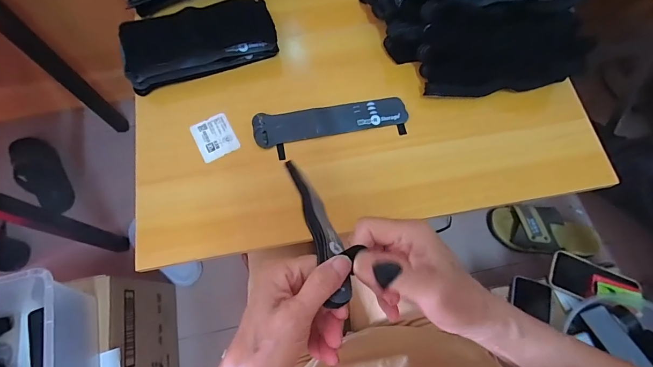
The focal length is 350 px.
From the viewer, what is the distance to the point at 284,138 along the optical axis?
1.513 ft

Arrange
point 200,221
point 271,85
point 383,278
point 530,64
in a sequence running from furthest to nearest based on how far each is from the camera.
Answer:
point 271,85 > point 530,64 > point 200,221 > point 383,278

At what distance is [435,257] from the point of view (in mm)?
239

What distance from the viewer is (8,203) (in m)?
0.598

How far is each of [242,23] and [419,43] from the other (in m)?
0.250

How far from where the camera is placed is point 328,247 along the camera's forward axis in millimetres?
264

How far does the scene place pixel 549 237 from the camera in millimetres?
859

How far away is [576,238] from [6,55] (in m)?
1.559

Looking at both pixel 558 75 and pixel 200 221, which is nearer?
pixel 200 221

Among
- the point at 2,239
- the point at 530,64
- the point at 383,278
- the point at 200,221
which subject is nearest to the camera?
the point at 383,278

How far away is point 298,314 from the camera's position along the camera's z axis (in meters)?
0.221

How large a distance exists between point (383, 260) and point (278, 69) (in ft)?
1.369

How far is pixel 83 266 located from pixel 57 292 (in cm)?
61.2

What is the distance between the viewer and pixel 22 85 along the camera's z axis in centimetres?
99.9

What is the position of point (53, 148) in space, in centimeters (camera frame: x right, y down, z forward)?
(-79.4, -10.2, 102.4)

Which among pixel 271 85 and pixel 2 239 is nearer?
pixel 271 85

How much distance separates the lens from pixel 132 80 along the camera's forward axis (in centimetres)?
46.8

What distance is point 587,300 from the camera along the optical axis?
0.663 meters

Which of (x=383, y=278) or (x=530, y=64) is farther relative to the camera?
(x=530, y=64)

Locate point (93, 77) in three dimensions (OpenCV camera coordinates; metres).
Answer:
(-0.585, -0.265, 0.881)

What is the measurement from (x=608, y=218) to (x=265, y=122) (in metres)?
0.941

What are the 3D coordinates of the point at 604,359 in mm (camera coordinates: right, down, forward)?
(219, 138, 282)

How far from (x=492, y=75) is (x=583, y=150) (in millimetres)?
159
